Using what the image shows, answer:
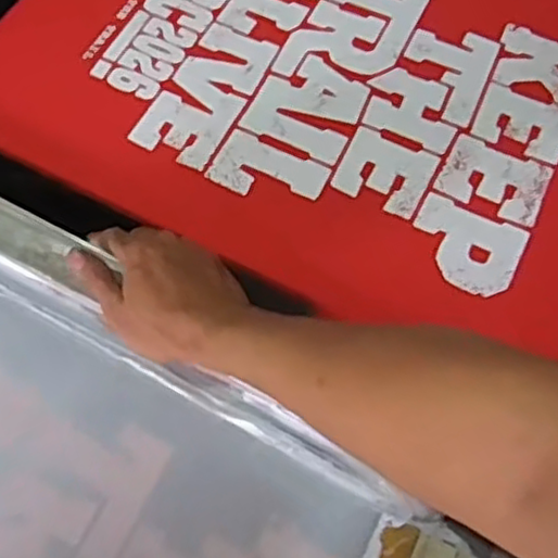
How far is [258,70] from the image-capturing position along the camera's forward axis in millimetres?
680

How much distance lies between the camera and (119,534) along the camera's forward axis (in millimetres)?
543

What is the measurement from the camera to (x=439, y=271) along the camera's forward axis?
1.977 ft

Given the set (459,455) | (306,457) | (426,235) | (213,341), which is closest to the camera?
(459,455)

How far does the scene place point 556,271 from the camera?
59.0cm

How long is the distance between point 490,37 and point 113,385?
1.534 ft

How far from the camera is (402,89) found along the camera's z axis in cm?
66.8

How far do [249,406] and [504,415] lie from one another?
270mm

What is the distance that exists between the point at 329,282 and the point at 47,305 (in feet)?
0.742

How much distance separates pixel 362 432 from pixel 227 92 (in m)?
0.381

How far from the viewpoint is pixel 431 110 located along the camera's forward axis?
2.158 ft

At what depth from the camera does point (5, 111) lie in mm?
680

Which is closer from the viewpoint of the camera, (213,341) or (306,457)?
(213,341)

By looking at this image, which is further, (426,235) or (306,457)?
(426,235)

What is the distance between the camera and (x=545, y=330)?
578mm

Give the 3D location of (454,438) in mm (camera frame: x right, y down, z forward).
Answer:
(79, 69, 352)

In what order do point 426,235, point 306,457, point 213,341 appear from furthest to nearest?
1. point 426,235
2. point 306,457
3. point 213,341

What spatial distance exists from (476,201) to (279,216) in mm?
167

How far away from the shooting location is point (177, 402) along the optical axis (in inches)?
22.45

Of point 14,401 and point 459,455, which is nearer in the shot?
point 459,455

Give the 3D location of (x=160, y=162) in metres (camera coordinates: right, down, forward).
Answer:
(-0.106, -0.106, 0.654)

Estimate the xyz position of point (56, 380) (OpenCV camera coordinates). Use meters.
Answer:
(-0.167, 0.073, 0.581)

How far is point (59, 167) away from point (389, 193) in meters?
0.292
